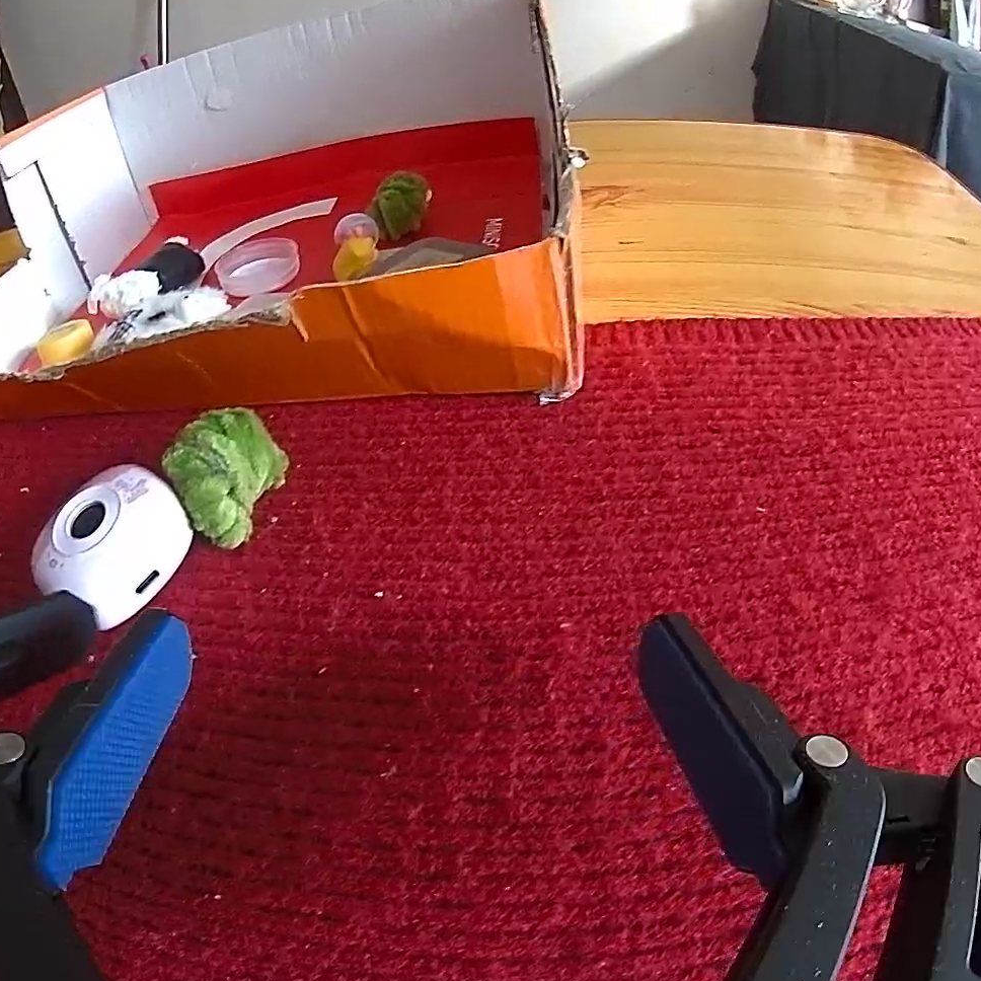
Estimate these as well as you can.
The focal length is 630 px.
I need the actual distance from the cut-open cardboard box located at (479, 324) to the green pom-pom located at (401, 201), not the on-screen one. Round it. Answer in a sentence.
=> It's about 5 in.
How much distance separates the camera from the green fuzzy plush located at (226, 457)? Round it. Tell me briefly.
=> Estimated at 7 in.
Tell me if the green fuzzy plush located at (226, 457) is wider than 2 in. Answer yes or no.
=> no
